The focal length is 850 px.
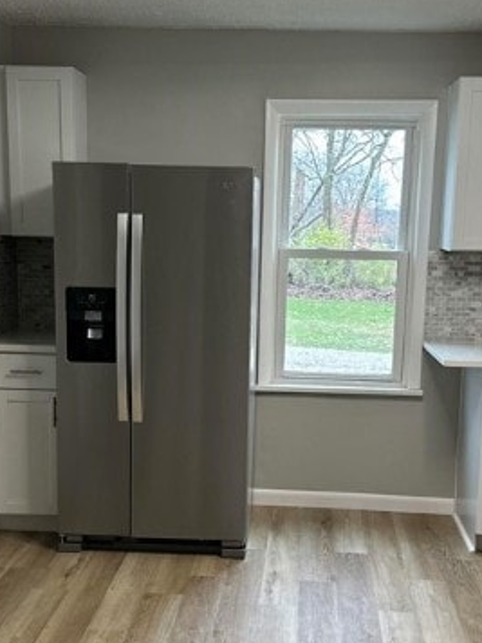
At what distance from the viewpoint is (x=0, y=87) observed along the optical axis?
413cm

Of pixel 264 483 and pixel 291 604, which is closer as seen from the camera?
pixel 291 604

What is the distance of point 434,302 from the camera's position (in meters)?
4.34

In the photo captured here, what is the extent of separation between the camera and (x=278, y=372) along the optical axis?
4482 millimetres

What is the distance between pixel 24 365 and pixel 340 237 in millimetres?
1711

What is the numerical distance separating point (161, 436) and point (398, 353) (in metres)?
1.39

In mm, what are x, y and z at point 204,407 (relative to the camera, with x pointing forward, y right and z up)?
(3738, -160, -383)

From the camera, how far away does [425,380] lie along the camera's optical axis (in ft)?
14.3

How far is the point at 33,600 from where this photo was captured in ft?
11.0

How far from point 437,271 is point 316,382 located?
0.84m

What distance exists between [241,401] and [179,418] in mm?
283

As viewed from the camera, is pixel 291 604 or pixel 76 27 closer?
pixel 291 604

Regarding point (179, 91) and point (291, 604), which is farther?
point (179, 91)

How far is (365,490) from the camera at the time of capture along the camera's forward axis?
4.45 meters

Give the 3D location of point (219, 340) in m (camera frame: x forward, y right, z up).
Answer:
(3.70, -0.09, -0.09)

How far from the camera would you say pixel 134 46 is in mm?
4312

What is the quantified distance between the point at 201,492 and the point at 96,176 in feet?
4.79

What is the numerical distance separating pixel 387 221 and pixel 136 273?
1444 millimetres

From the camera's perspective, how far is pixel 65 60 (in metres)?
4.35

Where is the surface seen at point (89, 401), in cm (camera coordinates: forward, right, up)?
(375, -67, -36)

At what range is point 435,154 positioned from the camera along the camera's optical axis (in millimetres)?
4255
